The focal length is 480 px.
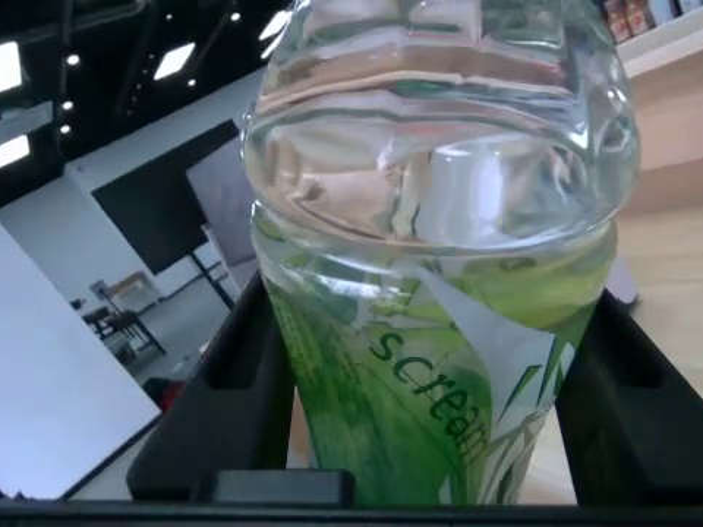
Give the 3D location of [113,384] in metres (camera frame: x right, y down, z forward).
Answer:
(-1.540, 0.787, 3.229)

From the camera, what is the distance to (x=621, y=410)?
0.07m

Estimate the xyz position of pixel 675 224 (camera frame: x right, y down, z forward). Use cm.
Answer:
(36.7, -4.4, 51.9)

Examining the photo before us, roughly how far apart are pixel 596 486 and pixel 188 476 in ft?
0.22

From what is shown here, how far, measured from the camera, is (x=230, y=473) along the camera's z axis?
6.4cm

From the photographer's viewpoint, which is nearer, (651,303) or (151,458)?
(151,458)

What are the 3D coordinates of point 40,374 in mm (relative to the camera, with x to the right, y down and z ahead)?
(-1945, 696, 3144)

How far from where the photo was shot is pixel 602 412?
0.257 feet

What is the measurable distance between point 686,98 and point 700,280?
305 mm

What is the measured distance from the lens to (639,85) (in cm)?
62.1

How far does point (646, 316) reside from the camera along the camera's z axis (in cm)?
42.3

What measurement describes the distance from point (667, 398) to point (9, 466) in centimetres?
376.5

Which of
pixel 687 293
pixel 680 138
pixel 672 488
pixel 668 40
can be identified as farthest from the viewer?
pixel 680 138

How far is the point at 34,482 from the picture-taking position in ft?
9.94

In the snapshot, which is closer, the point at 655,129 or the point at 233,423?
the point at 233,423

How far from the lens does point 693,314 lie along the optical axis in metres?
0.39

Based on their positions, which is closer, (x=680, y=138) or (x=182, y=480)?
(x=182, y=480)

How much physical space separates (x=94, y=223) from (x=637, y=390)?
5482 mm

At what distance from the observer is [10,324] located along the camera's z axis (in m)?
3.12

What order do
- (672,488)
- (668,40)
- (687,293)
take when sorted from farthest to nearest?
(668,40) > (687,293) > (672,488)

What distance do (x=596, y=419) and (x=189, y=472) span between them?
0.216 ft

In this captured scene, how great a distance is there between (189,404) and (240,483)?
0.81 inches

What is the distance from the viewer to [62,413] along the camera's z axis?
3.16 m
